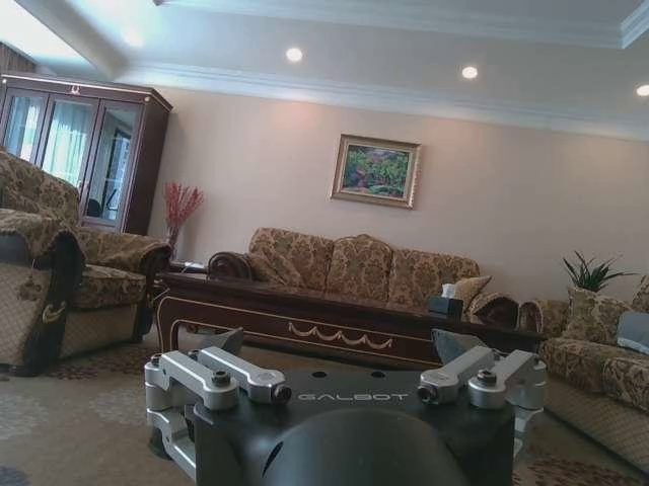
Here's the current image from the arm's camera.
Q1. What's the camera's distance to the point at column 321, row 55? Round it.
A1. 3.5 meters

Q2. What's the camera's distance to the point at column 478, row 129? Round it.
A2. 3.9 meters

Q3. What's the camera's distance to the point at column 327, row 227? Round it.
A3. 3.9 meters

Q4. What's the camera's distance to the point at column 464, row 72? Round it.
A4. 3.4 meters

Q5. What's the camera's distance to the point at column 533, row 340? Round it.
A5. 1.6 meters

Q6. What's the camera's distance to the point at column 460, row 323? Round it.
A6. 1.7 meters

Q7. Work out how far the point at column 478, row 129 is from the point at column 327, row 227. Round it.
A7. 1.8 meters

